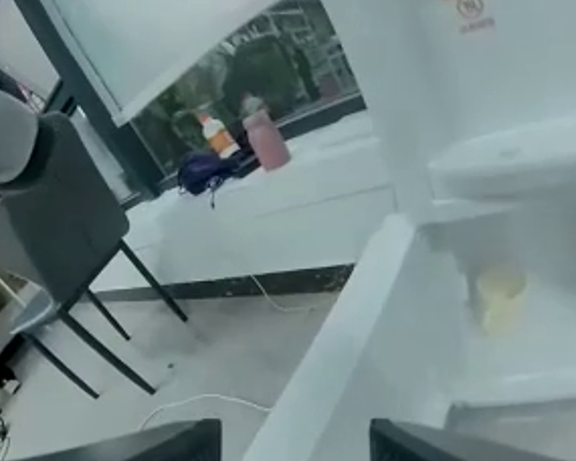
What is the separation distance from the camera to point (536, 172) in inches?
7.25

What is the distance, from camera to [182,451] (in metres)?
0.069

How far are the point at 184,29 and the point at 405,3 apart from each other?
0.980 meters

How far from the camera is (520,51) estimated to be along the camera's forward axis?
18.6 cm

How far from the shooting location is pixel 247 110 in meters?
1.085

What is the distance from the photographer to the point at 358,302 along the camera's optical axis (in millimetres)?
223

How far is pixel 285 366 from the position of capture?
71.6cm

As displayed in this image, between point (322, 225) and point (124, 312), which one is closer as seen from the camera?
point (322, 225)

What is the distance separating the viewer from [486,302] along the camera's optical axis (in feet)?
1.346

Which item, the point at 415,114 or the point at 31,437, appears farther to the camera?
the point at 31,437

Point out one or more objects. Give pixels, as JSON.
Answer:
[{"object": "white water dispenser", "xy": [532, 19]}, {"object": "white cabinet door", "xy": [320, 383]}]

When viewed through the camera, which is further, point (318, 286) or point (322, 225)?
point (318, 286)

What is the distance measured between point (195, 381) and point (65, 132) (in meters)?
0.780

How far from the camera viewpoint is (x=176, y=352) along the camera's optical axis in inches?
37.65

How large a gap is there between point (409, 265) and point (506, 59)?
0.602ft

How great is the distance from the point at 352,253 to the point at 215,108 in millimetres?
776

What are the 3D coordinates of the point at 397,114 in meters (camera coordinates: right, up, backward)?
(0.082, 0.090, -0.222)

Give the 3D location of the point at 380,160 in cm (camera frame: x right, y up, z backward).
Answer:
(18.3, 14.0, -59.1)
